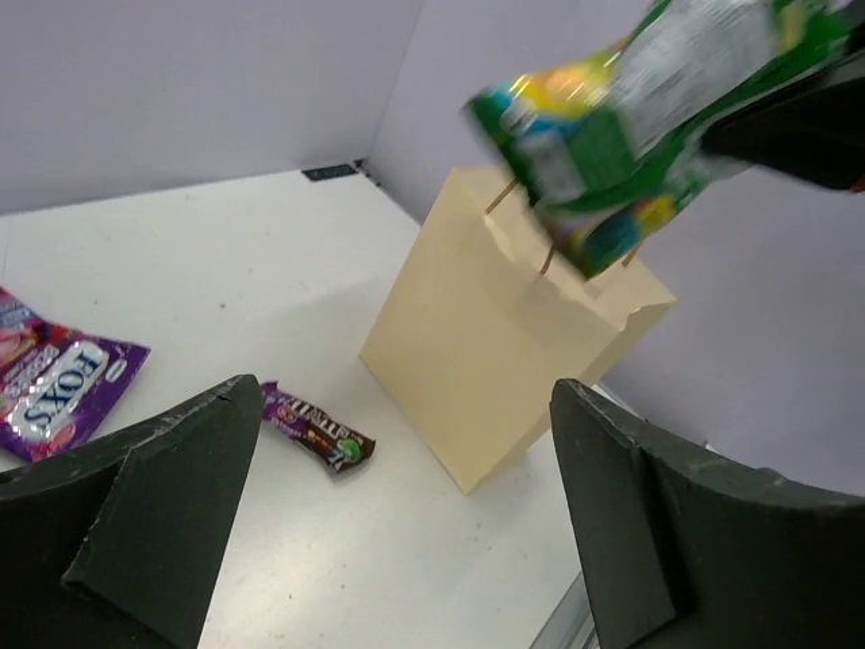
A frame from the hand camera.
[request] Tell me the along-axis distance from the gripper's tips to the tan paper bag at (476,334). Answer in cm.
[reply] I'd say 22.8 cm.
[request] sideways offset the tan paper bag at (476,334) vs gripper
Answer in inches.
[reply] 2.1 in to the right, approximately.
